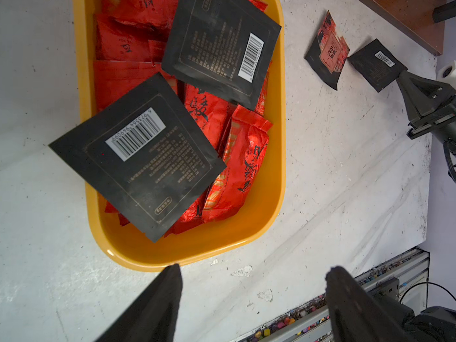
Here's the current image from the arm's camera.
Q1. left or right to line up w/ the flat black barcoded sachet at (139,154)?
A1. Left.

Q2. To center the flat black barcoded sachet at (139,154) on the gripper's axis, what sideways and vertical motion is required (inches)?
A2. Move 3.2 in left and 0.8 in up.

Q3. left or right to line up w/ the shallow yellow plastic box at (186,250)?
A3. Left.

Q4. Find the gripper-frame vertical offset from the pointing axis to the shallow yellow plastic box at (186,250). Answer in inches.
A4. You'd move 2.4 in down.

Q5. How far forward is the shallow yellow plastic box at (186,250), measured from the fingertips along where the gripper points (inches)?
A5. Around 2.7 in forward.

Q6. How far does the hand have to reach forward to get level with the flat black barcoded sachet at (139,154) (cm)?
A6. The flat black barcoded sachet at (139,154): 7.1 cm.

